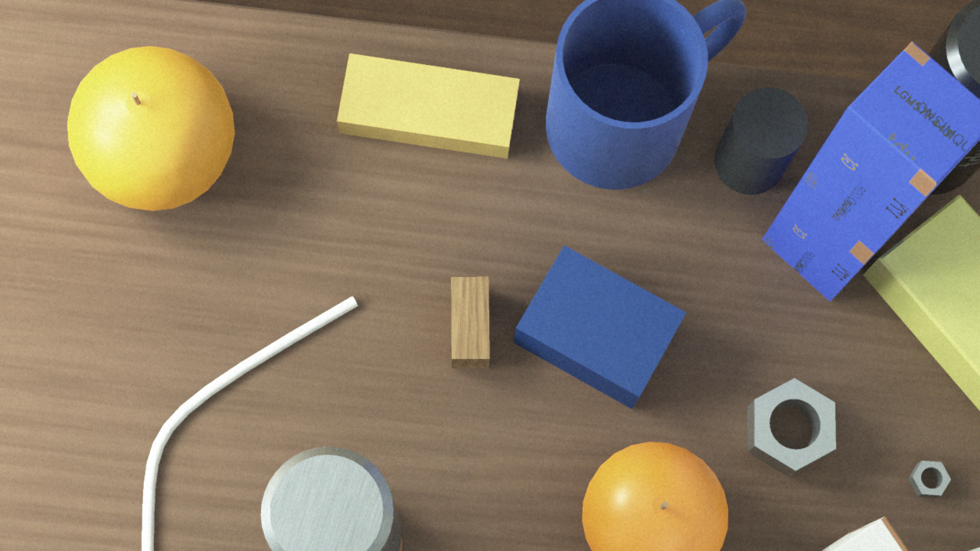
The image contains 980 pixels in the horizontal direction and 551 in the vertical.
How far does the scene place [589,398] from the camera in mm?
824

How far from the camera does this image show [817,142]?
860 millimetres

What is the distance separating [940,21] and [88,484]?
131.9 centimetres

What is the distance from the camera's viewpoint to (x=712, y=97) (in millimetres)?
865

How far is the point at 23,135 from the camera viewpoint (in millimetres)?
852

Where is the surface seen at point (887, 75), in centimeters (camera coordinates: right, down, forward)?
(15.6, -7.8, 66.4)

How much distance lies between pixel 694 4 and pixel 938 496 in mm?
1131

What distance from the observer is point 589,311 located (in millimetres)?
801

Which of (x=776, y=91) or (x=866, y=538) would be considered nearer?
(x=866, y=538)

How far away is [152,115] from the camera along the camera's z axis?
2.560 feet

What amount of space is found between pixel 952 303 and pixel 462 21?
112.0 centimetres

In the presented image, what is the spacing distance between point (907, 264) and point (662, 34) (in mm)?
160

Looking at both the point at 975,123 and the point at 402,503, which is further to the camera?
the point at 402,503

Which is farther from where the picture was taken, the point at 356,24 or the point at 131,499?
the point at 356,24

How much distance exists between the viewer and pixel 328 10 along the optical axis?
6.091ft

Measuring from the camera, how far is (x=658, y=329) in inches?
31.48

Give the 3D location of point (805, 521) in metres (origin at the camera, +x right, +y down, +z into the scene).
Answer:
(0.151, 0.118, 0.812)

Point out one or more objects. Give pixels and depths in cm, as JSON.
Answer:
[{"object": "block", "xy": [428, 105], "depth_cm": 84.1}, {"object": "cylinder", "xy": [760, 140], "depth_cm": 79.8}]
